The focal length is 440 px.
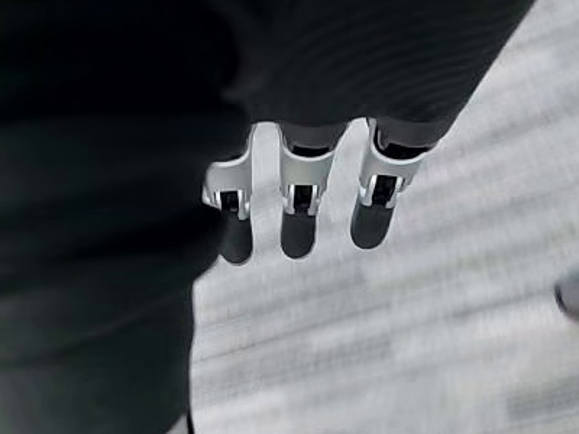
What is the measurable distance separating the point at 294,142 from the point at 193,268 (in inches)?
3.33

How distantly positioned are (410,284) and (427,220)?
86mm

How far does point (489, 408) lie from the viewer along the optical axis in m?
0.498

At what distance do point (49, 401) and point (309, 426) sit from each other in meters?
0.542

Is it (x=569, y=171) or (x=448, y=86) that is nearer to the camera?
(x=448, y=86)

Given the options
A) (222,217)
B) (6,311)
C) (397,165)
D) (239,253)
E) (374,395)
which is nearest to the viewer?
(6,311)

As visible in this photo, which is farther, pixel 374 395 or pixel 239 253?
pixel 374 395

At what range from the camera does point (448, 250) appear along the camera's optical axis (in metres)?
0.564

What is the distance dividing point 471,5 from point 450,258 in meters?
0.524

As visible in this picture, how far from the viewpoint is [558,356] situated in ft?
1.637

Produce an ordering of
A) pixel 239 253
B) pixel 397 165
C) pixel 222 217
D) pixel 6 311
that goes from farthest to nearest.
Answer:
pixel 239 253
pixel 397 165
pixel 222 217
pixel 6 311

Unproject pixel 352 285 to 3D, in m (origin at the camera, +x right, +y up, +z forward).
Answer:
(0.084, -0.092, 0.579)

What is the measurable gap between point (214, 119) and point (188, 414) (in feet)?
0.186

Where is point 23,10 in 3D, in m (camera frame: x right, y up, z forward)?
(-0.026, 0.020, 0.045)

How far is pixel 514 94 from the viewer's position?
0.604m

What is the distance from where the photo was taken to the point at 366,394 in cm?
53.3

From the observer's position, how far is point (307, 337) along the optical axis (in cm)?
57.3

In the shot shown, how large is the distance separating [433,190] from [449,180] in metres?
0.023

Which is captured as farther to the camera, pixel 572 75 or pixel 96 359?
pixel 572 75

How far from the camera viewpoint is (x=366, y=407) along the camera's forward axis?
1.735 ft

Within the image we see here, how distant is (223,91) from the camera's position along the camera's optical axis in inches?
2.62

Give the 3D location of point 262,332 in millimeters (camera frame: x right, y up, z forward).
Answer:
(-37, -160, 591)

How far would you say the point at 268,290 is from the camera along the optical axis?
60.7cm
